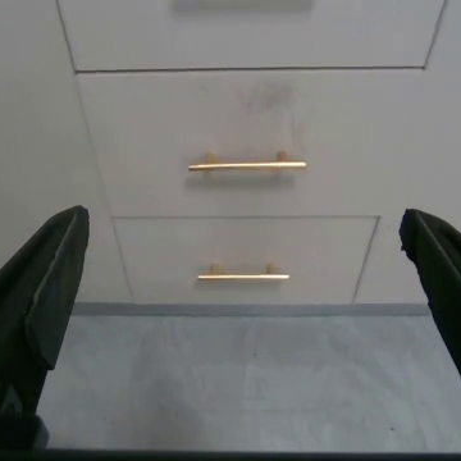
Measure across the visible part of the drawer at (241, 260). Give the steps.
Physical size ≈ 41.1 cm
Opposite edges: (124, 260), (363, 260)
Size in pixels = 363 - 124 = 239 px
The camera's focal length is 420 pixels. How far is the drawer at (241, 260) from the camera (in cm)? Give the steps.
Distance from the camera = focal length · physical size / size in pixels = 420 · 41.1 / 239 = 72.2 cm
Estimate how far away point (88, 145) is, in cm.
56.3
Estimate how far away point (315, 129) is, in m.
0.54
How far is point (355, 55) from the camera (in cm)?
47.7
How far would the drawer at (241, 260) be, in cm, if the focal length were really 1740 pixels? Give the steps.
Distance from the camera = focal length · physical size / size in pixels = 1740 · 41.1 / 239 = 299.2 cm
